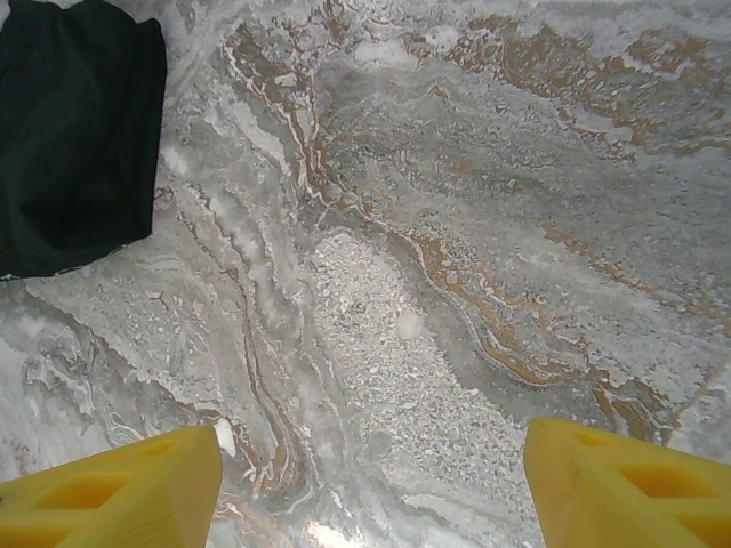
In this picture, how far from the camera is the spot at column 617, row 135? 16.7 centimeters
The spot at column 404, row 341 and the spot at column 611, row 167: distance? 10.8 centimeters
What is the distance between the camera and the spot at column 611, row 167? 16.7 centimeters
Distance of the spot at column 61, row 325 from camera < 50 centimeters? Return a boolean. true
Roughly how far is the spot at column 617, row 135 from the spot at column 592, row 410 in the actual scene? 10.3 centimeters
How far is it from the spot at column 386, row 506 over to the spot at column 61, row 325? 28.5 centimeters
